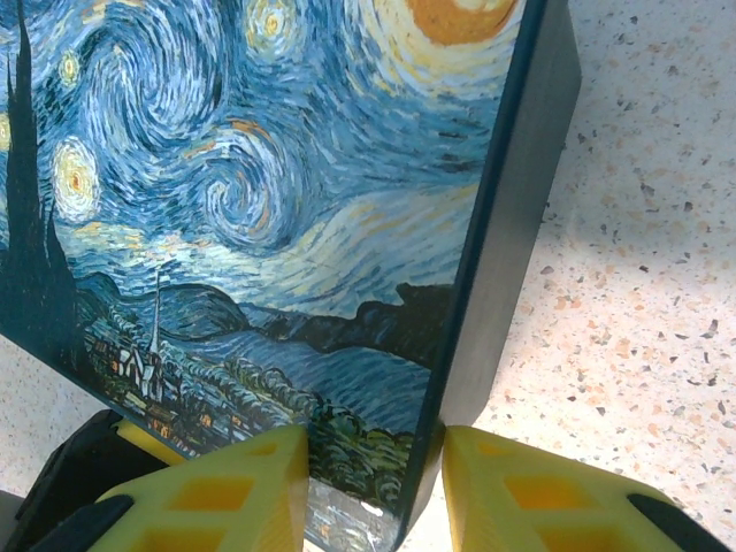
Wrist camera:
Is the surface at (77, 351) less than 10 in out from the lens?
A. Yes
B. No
A

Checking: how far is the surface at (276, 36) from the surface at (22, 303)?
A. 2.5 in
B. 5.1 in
B

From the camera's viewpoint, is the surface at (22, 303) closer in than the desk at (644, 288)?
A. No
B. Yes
A

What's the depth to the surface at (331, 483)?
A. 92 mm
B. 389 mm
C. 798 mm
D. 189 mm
A

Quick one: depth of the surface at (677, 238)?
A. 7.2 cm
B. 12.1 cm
B

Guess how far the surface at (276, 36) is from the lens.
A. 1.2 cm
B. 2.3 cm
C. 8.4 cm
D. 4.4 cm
C

